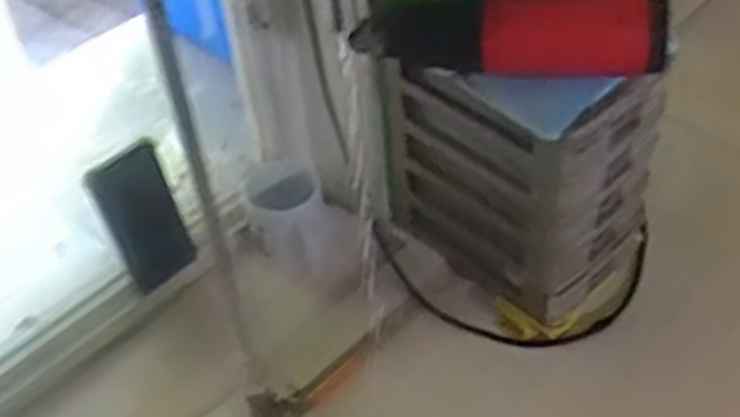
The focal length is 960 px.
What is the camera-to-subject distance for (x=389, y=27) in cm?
79.4

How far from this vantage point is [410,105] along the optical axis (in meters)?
0.923

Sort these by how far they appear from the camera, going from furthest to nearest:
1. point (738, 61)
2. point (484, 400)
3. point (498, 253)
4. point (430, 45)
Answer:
point (738, 61)
point (498, 253)
point (484, 400)
point (430, 45)

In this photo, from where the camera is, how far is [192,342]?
1035 millimetres

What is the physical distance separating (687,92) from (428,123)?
0.844 metres

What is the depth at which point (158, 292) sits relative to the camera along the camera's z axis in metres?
1.019

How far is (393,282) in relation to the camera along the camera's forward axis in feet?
3.232

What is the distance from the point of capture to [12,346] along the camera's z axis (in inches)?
37.96

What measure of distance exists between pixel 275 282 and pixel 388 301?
138mm

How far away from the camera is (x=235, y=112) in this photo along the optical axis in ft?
3.402

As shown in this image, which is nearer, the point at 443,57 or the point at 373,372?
the point at 443,57

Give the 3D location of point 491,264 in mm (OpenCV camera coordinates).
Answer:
(129, 60, 1004)

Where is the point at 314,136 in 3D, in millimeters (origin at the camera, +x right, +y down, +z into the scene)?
(-59, -77, 1047)

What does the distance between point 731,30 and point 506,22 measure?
0.954m

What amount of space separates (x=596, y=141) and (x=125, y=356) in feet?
1.773

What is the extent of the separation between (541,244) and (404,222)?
0.194 meters

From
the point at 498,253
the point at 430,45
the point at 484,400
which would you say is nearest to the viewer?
the point at 430,45

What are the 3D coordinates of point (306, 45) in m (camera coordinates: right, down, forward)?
(-0.061, -0.159, 0.966)

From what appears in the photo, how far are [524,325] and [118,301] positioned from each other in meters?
0.419

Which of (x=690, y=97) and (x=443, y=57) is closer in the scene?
(x=443, y=57)

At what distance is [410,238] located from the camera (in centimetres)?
107.5

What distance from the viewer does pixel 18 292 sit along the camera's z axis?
96.1cm

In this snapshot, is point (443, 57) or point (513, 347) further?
point (513, 347)
